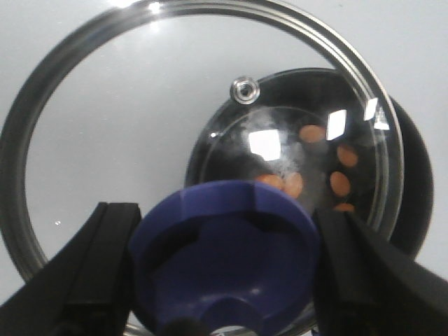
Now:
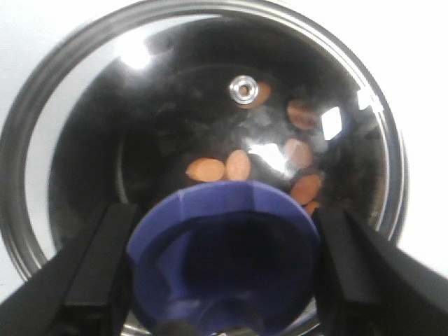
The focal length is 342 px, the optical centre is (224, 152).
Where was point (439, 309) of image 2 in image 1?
on the gripper
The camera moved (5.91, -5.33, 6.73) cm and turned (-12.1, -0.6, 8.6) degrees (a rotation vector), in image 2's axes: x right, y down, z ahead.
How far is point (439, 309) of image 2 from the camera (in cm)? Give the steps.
Match in image 1: it moves with the camera, so can't triangulate
Depth by eye ≈ 6.3 cm
